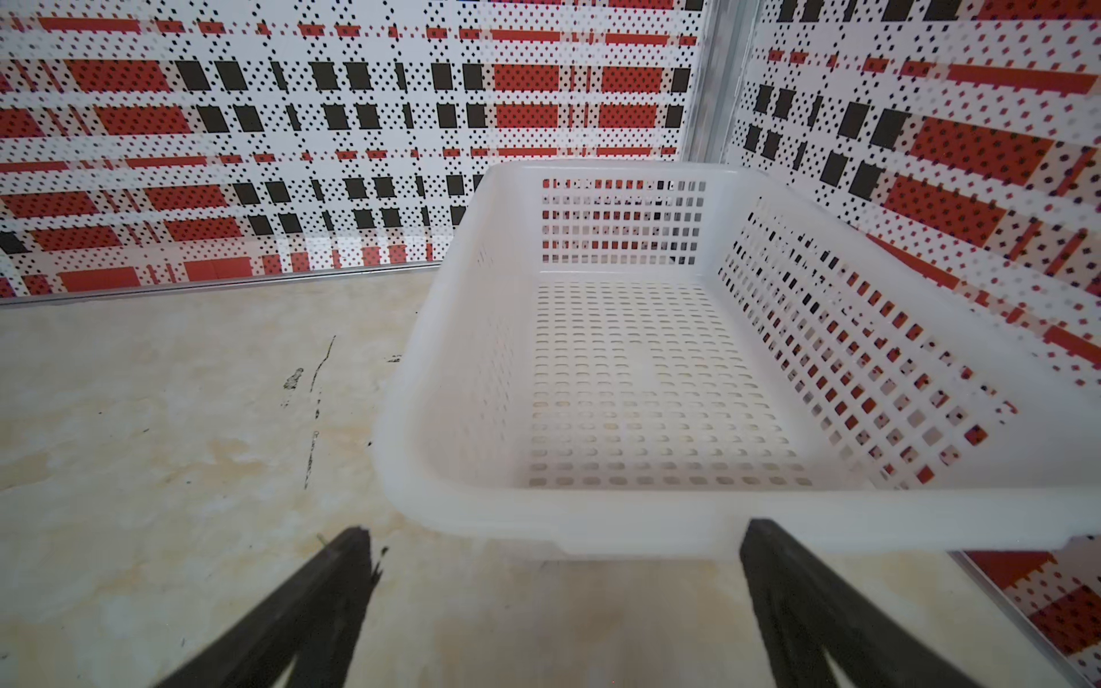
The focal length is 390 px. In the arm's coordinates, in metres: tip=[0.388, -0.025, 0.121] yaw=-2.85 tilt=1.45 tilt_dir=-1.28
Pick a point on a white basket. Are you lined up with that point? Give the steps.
White basket: at (417, 387)
Where the gripper would land if lowered straight down: below the picture
Gap right in the picture: about -0.052 m
Gap up in the picture: about 0.061 m
Picture right, in the arm's axes = (cos(yaw), sin(yaw)) = (cos(-2.85), sin(-2.85)) = (-0.958, -0.287)
Picture up, in the arm's axes = (-sin(yaw), cos(yaw)) = (0.287, -0.958)
Move = gap right * picture right + gap up * picture up = -0.052 * (-0.958, -0.287) + 0.061 * (0.287, -0.958) = (0.067, -0.044) m
New position = tip + move = (0.388, -0.025) + (0.067, -0.044) = (0.455, -0.069) m
Length of the move = sqrt(0.067^2 + (-0.044)^2) = 0.080 m
Lined up (within 0.02 m)? 0.080 >= 0.02, so no
